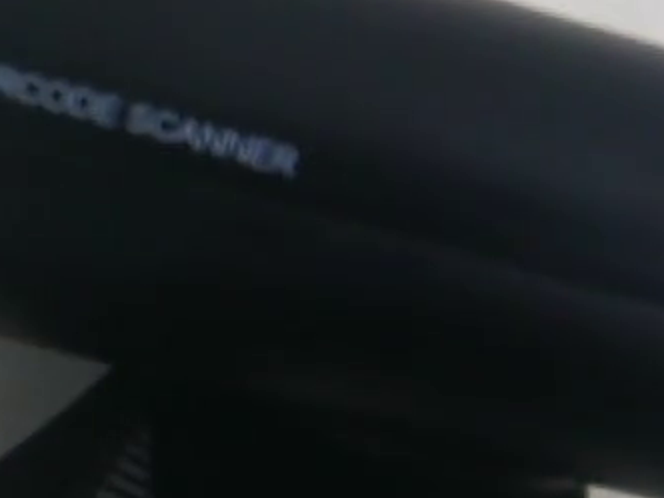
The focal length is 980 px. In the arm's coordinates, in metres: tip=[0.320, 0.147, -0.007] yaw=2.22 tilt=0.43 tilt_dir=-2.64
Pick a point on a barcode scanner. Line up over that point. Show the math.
Barcode scanner: at (347, 239)
Going straight down, the gripper lands at: (441, 366)
Gap right in the image ≈ -0.013 m
Gap up in the image ≈ 0.021 m
Image right, in the arm's axes = (cos(yaw), sin(yaw)) = (cos(2.22), sin(2.22)) = (-0.605, 0.797)
Image up, in the arm's axes = (-sin(yaw), cos(yaw)) = (-0.797, -0.605)
Move = gap right × image right + gap up × image up = -0.013 × (-0.605, 0.797) + 0.021 × (-0.797, -0.605) = (-0.009, -0.023) m
Goal = tip + move = (0.320, 0.147) + (-0.009, -0.023) = (0.311, 0.124) m
Distance to move = √((-0.009)² + (-0.023)²) = 0.025 m
Lined up before the move (within 0.02 m)? 0.025 ≥ 0.02, so no
